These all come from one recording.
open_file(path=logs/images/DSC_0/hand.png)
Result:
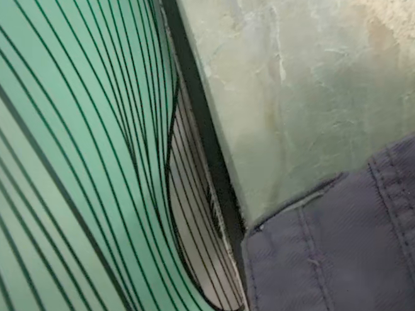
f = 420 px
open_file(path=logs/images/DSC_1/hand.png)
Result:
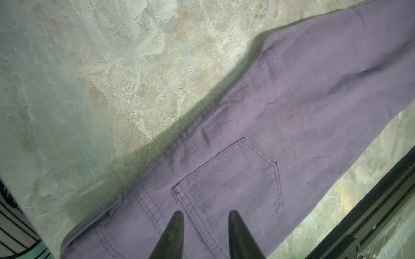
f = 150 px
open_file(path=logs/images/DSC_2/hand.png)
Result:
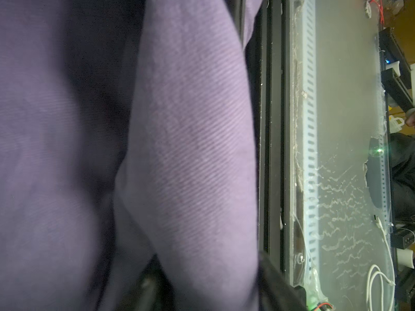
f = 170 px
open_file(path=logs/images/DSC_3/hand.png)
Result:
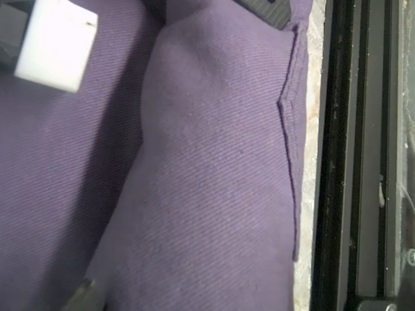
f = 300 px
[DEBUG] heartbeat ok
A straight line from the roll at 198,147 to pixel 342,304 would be 16.7 cm long.
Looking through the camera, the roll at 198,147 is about 12.3 cm away.
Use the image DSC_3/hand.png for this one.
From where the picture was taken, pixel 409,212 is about 23.3 cm away.
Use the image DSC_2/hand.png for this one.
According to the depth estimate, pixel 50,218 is 9.1 cm from the camera.
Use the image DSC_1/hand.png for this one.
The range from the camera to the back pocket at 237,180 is 19.6 cm.
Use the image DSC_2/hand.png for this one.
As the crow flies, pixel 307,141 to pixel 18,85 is 28.0 cm.
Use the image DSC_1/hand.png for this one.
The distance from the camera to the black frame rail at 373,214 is 28.5 cm.
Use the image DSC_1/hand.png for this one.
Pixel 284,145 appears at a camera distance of 22.3 cm.
